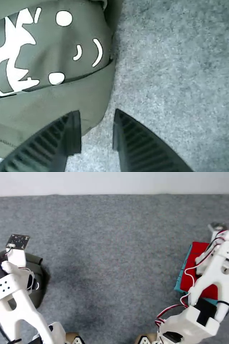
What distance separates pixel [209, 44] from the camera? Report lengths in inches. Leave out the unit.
8.3
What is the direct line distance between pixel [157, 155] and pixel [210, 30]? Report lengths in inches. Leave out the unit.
5.4
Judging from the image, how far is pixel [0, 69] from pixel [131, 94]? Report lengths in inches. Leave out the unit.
4.0
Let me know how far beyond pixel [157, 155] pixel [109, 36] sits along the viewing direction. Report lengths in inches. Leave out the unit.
3.1
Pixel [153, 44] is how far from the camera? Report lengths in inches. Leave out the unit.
8.4
